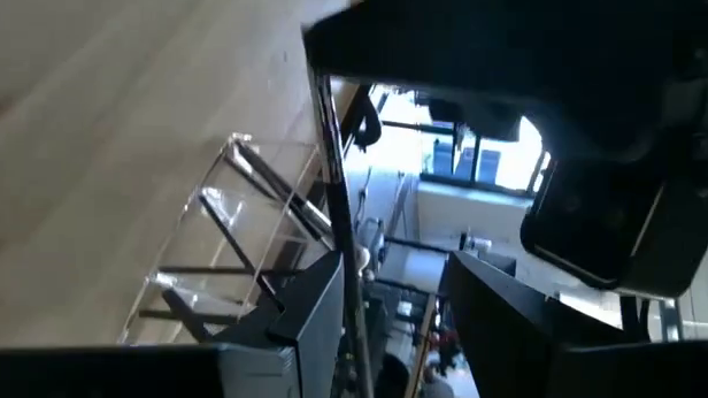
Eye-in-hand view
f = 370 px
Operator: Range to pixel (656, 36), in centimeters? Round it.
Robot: 8 centimeters, roughly.
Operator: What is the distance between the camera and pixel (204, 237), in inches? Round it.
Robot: 12 inches from the camera.
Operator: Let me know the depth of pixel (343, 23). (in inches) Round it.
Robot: It's 4 inches away.
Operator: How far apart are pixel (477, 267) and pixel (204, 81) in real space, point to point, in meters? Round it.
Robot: Around 0.25 meters.
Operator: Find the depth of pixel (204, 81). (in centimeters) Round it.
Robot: 27 centimeters.
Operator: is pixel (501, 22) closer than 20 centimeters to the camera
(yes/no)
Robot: Yes.
